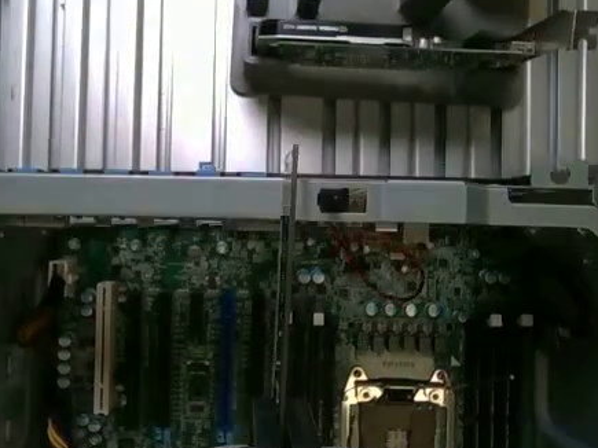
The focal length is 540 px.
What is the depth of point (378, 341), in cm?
35.9
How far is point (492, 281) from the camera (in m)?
0.359
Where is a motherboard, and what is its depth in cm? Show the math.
Position in the image: (171, 331)
Opposite edges: (57, 353), (462, 345)
Size in pixels = sqrt((462 - 57)**2 + (353 - 345)**2) = 405 px
Real size ~ 27.3 cm
Depth = focal length * real size / size in pixels = 540 * 27.3 / 405 = 36.4 cm
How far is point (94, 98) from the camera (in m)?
0.390
